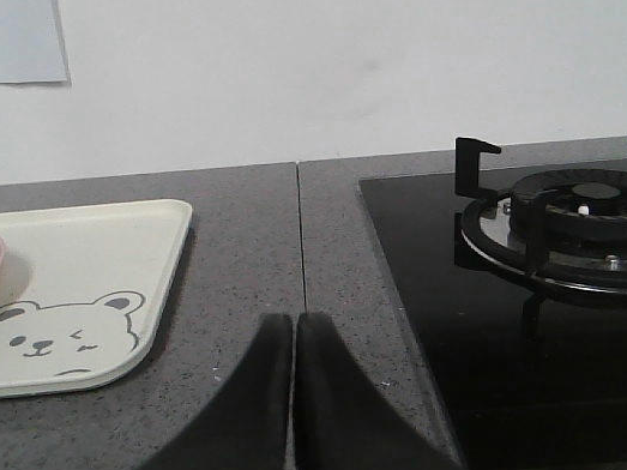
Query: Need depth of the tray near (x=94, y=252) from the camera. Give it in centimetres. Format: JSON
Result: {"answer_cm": 48.4}
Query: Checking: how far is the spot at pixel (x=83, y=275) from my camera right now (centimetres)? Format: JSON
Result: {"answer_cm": 44.6}
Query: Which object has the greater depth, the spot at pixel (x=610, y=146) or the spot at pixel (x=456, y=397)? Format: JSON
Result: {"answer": "spot at pixel (x=610, y=146)"}
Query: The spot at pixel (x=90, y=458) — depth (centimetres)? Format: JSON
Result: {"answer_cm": 27.6}
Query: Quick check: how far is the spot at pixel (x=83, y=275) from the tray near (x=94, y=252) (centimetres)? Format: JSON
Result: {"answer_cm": 4.2}
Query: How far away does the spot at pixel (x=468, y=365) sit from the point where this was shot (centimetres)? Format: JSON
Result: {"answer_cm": 31.6}
